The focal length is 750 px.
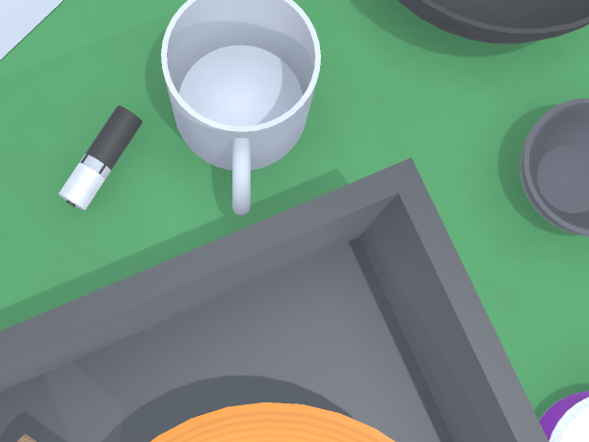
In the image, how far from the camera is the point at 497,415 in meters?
0.342

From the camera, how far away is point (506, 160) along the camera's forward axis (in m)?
0.483

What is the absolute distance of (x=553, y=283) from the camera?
1.542 feet

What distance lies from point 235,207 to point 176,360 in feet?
0.332

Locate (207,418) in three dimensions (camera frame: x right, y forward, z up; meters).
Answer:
(-0.041, 0.358, -0.094)

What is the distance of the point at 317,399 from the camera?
0.443 meters

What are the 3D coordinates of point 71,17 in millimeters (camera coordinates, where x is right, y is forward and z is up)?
(-143, 481, 130)

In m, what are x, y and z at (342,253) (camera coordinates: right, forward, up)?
(0.029, 0.461, -0.020)

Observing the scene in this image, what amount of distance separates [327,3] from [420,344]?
229 mm

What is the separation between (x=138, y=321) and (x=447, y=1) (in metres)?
0.286

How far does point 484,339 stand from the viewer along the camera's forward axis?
0.339 m

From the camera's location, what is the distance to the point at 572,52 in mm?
501

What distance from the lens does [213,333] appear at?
44.6 cm

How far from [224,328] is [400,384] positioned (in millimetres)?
110

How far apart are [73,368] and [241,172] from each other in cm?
15.5

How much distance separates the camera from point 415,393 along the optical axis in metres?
0.448

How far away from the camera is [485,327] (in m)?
0.340
